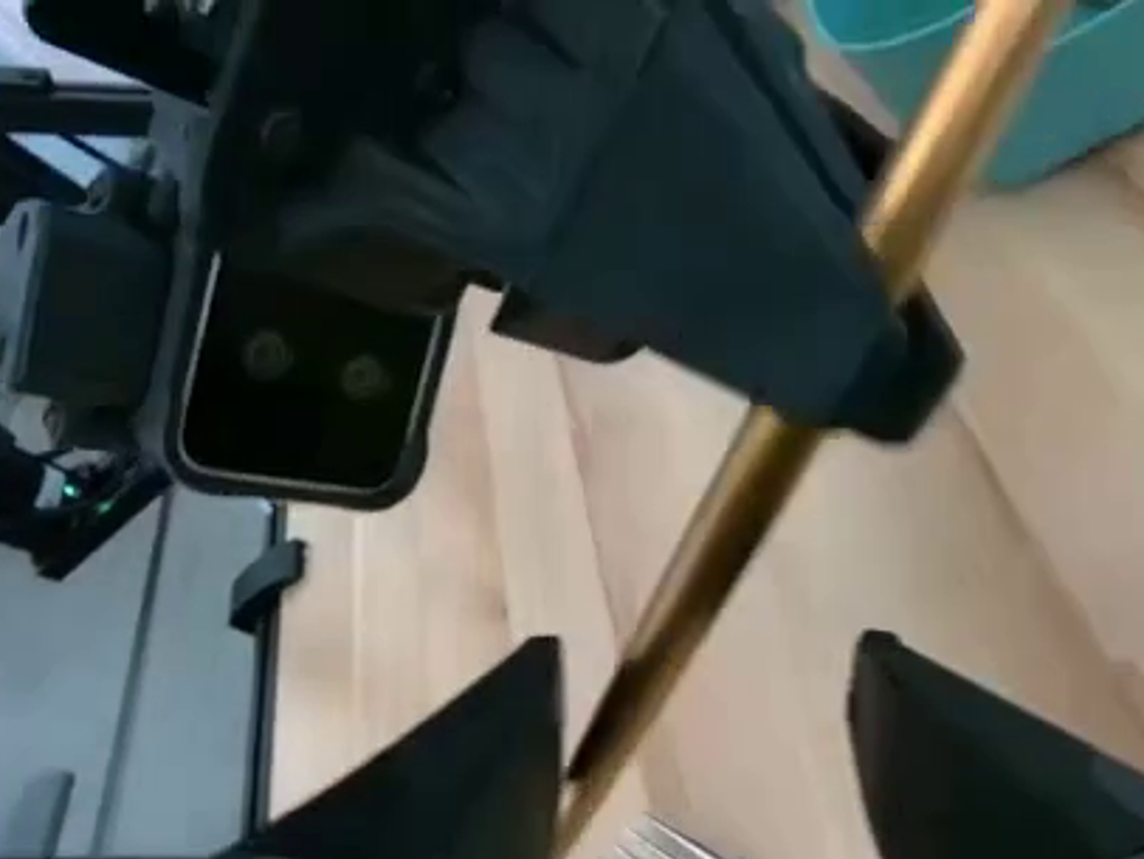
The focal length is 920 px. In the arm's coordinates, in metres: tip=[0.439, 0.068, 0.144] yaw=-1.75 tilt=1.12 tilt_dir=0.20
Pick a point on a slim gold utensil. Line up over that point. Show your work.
Slim gold utensil: at (742, 502)
Where the gripper would land: (721, 669)
Gap right in the image ≈ 0.018 m
Gap up in the image ≈ 0.002 m
Image right, in the arm's axes = (cos(yaw), sin(yaw)) = (cos(-1.75), sin(-1.75)) = (-0.178, -0.984)
Image up, in the arm's axes = (-sin(yaw), cos(yaw)) = (0.984, -0.178)
Move = gap right × image right + gap up × image up = 0.018 × (-0.178, -0.984) + 0.002 × (0.984, -0.178) = (-0.001, -0.018) m
Target = tip + move = (0.439, 0.068) + (-0.001, -0.018) = (0.438, 0.050) m
Distance to move = √((-0.001)² + (-0.018)²) = 0.018 m
Already lined up (within 0.02 m)? 0.018 < 0.02, so yes
